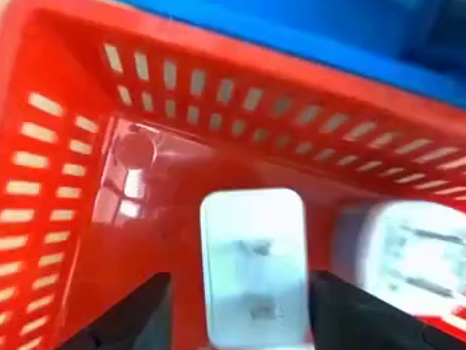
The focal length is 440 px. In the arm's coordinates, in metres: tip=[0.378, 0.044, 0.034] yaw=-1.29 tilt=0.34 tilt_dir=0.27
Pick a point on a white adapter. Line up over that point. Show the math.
White adapter: pixel (249, 256)
Where the gripper would land: (250, 293)
Offset right in the image ≈ 0.000 m
Offset up in the image ≈ 0.009 m
Image right, in the arm's axes = (cos(yaw), sin(yaw)) = (cos(-1.29), sin(-1.29)) = (0.277, -0.961)
Image up, in the arm's axes = (-sin(yaw), cos(yaw)) = (0.961, 0.277)
Move = offset right × image right + offset up × image up = 0.000 × (0.277, -0.961) + 0.009 × (0.961, 0.277) = (0.009, 0.002) m
Target = tip + move = (0.378, 0.044) + (0.009, 0.002) = (0.387, 0.046) m
Distance to move = √(0.009² + 0.002²) = 0.009 m
Lined up before the move (within 0.02 m)? 0.009 < 0.02, so yes
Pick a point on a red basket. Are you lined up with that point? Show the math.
Red basket: pixel (36, 184)
Where the gripper would land: (250, 293)
Offset right in the image ≈ -0.055 m
Offset up in the image ≈ 0.027 m
Image right, in the arm's axes = (cos(yaw), sin(yaw)) = (cos(-1.29), sin(-1.29)) = (0.277, -0.961)
Image up, in the arm's axes = (-sin(yaw), cos(yaw)) = (0.961, 0.277)
Move = offset right × image right + offset up × image up = -0.055 × (0.277, -0.961) + 0.027 × (0.961, 0.277) = (0.011, 0.060) m
Target = tip + move = (0.378, 0.044) + (0.011, 0.060) = (0.389, 0.104) m
Distance to move = √(0.011² + 0.060²) = 0.061 m
Lined up (within 0.02 m)? 0.061 ≥ 0.02, so no
